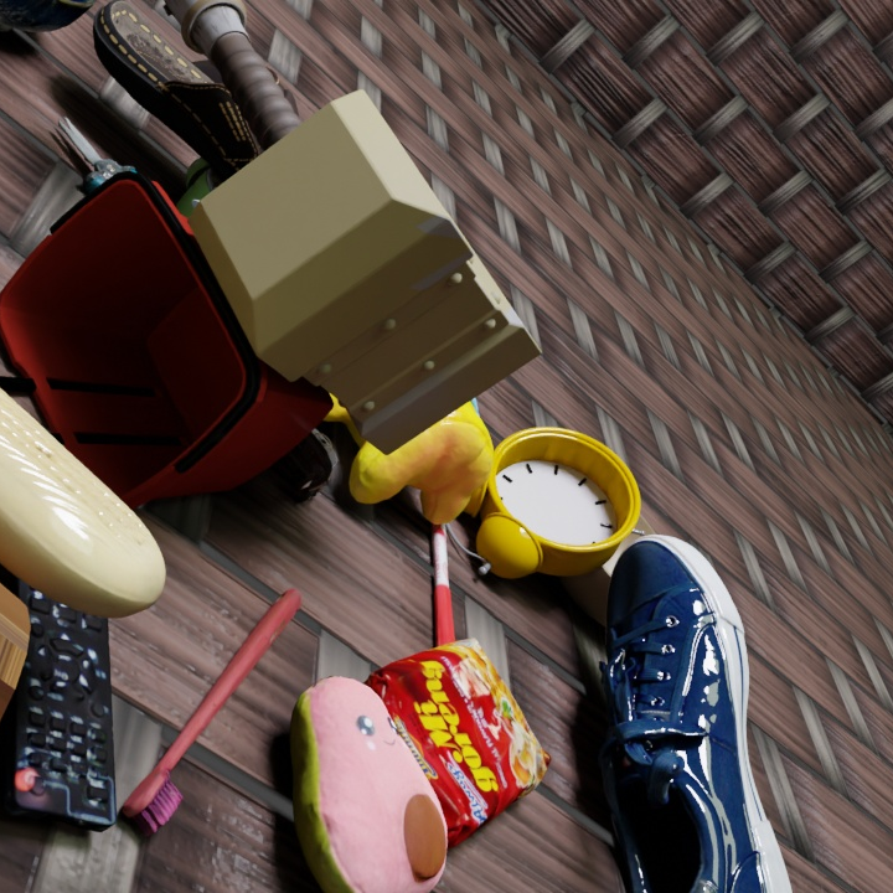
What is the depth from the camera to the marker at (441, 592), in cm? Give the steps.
Edge pixels: (436, 525), (445, 644)
True size parallel to the image plane ≈ 7.9 cm
Size in pixels = √((445 − 436)² + (644 − 525)²) = 119 px
Focal length ≈ 1140 px
Distance = focal length × true size ÷ size in pixels = 1140 × 7.9 ÷ 119 = 75.7 cm
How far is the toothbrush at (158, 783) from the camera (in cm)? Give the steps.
Edge pixels: (301, 603), (135, 826)
True size parallel to the image plane ≈ 13.0 cm
Size in pixels = √((301 − 135)² + (826 − 603)²) = 278 px
Distance = focal length × true size ÷ size in pixels = 1140 × 13.0 ÷ 278 = 53.3 cm
